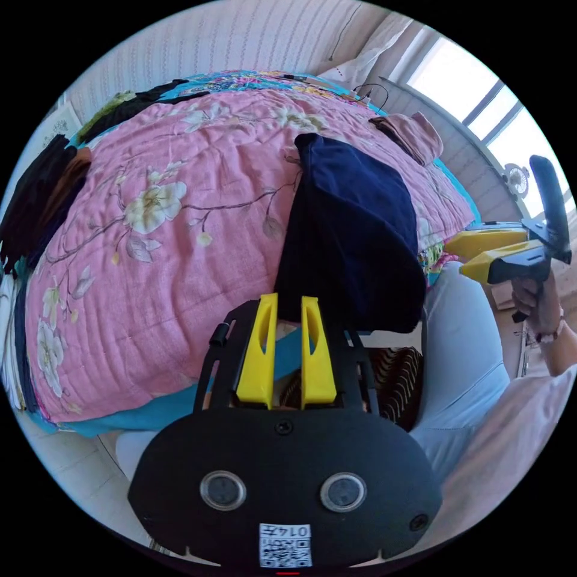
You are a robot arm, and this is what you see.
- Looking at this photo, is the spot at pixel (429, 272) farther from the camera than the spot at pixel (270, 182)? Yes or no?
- Yes.
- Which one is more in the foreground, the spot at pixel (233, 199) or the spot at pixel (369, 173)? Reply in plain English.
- The spot at pixel (233, 199).
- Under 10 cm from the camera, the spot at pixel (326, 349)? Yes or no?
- Yes.
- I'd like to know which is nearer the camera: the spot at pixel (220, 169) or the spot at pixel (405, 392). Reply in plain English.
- The spot at pixel (220, 169), it seems.
